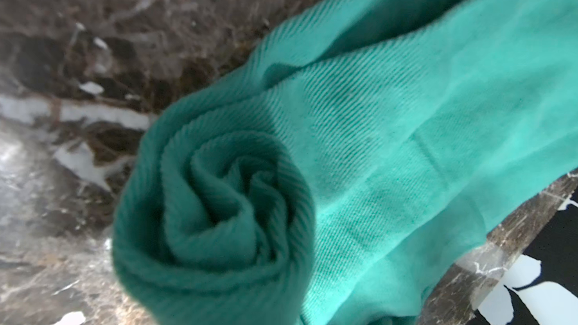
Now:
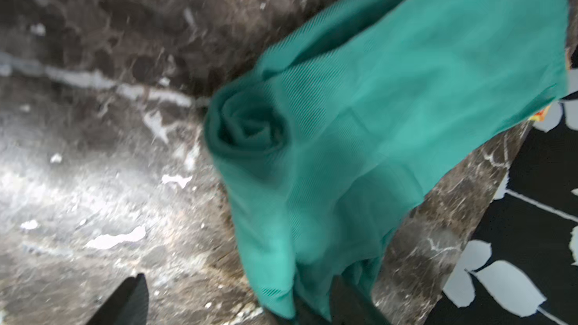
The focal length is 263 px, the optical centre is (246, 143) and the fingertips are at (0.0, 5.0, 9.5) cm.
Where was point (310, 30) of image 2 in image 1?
out of view
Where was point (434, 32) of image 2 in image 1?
[569, 5]
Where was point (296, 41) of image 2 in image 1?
[338, 11]
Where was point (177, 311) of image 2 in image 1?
out of view
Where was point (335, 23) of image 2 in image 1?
out of view
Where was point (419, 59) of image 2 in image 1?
[534, 49]
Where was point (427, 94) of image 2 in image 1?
[534, 105]
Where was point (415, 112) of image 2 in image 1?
[512, 132]
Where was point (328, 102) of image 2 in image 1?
[389, 128]
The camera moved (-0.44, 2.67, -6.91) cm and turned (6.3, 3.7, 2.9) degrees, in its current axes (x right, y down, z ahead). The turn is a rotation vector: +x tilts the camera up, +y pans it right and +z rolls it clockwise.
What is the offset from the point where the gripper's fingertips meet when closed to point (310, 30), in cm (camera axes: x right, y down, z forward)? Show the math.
Same point in image 1: out of view, so can't triangulate
Depth ≈ 16.4 cm
Right of the camera ≈ 4.0 cm
Down from the camera ≈ -6.6 cm
Offset = (right, down, depth) − fingertips = (4.0, -6.6, 16.4) − (0.0, 5.0, 9.5) = (4.0, -11.6, 6.9) cm
Between the fingers? no
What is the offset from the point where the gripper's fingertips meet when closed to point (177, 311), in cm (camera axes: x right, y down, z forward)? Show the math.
Same point in image 1: out of view, so can't triangulate
Depth ≈ 18.9 cm
Right of the camera ≈ -4.9 cm
Down from the camera ≈ 11.3 cm
Offset = (right, down, depth) − fingertips = (-4.9, 11.3, 18.9) − (0.0, 5.0, 9.5) = (-4.9, 6.3, 9.4) cm
Between the fingers? no
